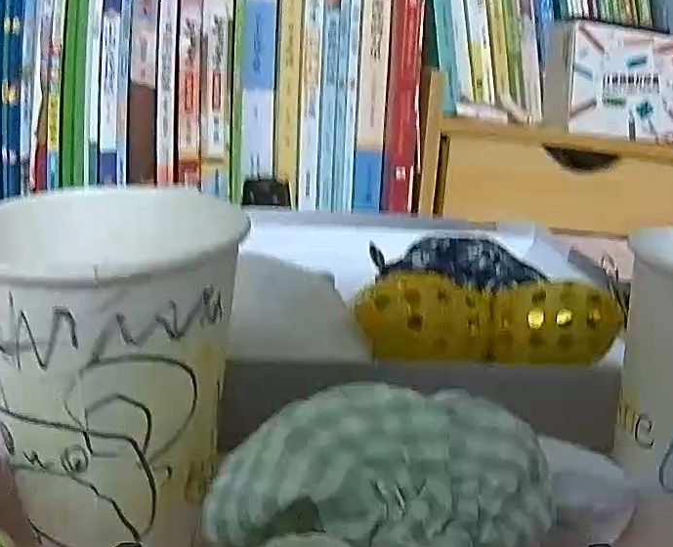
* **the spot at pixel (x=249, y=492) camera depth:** 13.5 cm
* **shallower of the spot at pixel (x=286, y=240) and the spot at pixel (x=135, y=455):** the spot at pixel (x=135, y=455)
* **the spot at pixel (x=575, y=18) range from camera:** 56.6 cm
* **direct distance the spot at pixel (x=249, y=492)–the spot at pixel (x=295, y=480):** 1.0 cm
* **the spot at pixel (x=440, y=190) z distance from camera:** 56.1 cm
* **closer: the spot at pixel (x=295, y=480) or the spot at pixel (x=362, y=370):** the spot at pixel (x=295, y=480)
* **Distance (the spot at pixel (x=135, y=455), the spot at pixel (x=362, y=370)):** 8.7 cm
